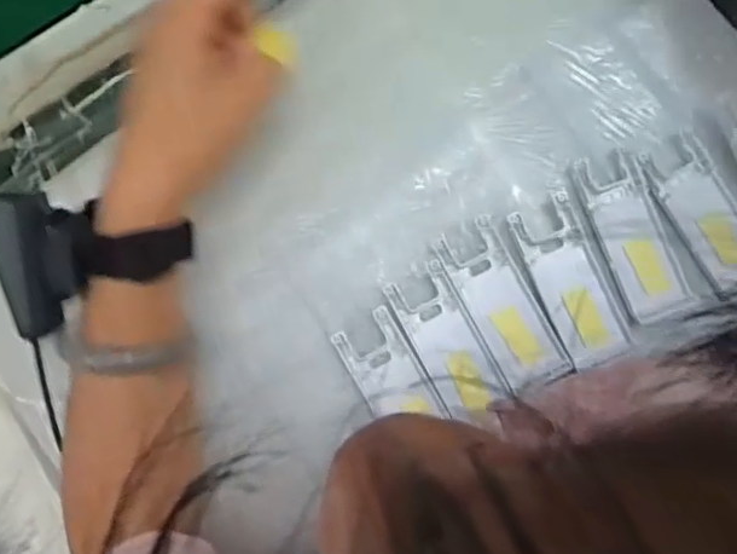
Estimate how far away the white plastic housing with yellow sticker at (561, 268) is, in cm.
45.1
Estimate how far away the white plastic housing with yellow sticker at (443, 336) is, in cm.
45.4
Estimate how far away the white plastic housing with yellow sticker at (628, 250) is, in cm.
45.6
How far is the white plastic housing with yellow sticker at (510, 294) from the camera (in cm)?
45.0
